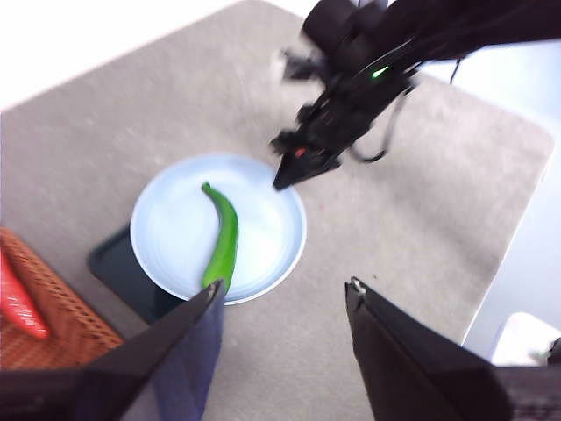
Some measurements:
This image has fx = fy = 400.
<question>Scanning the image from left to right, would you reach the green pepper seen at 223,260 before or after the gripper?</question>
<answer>before</answer>
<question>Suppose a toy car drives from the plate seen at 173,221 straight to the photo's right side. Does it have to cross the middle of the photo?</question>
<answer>yes</answer>
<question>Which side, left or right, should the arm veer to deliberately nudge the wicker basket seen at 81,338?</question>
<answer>left</answer>
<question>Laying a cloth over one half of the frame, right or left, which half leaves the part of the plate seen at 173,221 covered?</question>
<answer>left</answer>
